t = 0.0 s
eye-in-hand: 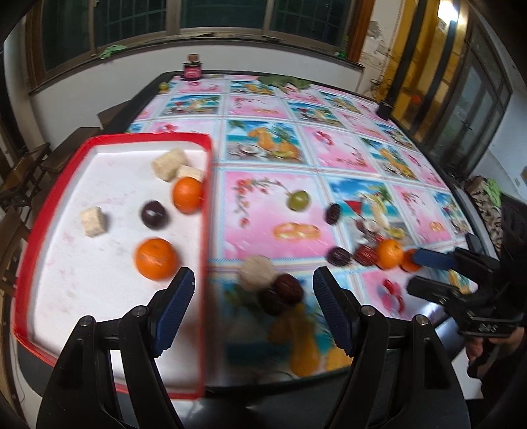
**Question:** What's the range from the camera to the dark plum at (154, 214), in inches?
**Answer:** 7.0

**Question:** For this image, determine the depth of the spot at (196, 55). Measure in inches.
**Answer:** 17.9

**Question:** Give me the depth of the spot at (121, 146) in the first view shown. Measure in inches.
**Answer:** 9.8

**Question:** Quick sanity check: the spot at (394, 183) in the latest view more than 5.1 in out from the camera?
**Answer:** Yes

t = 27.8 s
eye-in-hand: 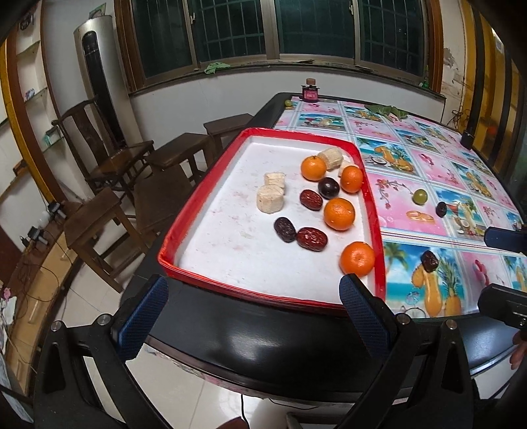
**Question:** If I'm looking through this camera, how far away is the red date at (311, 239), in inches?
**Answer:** 7.5

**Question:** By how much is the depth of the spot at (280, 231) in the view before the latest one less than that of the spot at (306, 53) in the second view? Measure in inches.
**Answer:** 35.4

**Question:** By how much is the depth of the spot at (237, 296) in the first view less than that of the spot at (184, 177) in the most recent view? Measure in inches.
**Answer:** 27.3

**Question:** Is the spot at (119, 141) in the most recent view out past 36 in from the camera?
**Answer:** Yes

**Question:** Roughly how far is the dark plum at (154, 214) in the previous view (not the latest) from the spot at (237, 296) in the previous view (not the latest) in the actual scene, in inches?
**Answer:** 4.3

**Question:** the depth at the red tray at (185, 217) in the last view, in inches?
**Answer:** 8.3

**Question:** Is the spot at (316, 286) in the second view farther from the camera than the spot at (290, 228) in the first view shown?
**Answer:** No

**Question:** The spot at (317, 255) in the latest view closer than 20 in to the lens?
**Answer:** Yes

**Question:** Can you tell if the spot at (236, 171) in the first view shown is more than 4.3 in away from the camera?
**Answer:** Yes

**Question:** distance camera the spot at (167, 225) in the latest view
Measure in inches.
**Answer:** 9.8

